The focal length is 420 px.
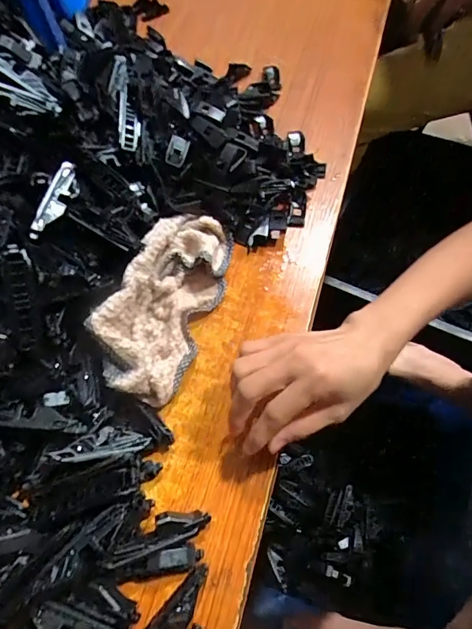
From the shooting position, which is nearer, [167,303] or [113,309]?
[113,309]

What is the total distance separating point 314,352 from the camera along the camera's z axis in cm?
29.0

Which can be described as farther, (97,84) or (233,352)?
(97,84)

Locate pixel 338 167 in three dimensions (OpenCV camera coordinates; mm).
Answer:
(114, -162, 462)

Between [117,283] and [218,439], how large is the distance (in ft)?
0.53

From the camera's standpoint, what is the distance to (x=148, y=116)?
0.42 metres

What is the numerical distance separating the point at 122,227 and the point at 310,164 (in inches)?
8.48

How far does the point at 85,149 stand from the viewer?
38.8 cm

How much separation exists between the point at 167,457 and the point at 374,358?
0.18 m

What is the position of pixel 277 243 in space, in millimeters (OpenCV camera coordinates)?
(42, -71, 421)

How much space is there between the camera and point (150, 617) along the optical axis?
286mm

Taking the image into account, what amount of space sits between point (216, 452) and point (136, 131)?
1.036 feet

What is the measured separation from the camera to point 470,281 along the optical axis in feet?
1.17

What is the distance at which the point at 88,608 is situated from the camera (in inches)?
10.84

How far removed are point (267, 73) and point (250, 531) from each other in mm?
514

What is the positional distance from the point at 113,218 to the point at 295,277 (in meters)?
0.18

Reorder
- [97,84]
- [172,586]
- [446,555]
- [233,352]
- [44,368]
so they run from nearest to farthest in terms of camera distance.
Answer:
[172,586], [44,368], [233,352], [97,84], [446,555]

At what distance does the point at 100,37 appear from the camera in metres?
0.55

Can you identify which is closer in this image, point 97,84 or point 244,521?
point 244,521

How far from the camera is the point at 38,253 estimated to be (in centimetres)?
34.2

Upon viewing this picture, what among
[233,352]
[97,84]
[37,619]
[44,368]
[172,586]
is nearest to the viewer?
[37,619]

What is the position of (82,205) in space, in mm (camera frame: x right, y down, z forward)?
(-136, -96, 372)

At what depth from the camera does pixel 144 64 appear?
17.32 inches
